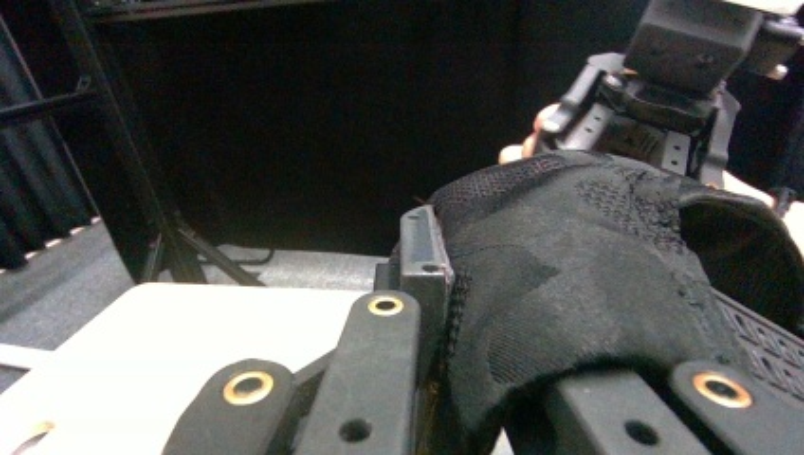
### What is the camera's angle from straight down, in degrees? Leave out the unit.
63

